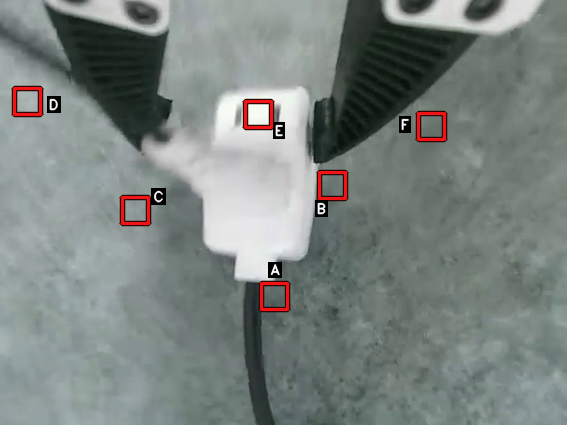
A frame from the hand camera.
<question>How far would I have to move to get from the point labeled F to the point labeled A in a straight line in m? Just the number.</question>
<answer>0.082</answer>
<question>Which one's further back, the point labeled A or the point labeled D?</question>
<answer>point labeled D</answer>
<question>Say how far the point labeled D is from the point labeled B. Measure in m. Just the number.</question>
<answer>0.122</answer>
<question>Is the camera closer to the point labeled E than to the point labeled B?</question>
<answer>Yes.</answer>
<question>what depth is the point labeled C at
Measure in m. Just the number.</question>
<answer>0.143</answer>
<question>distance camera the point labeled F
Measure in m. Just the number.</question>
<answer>0.145</answer>
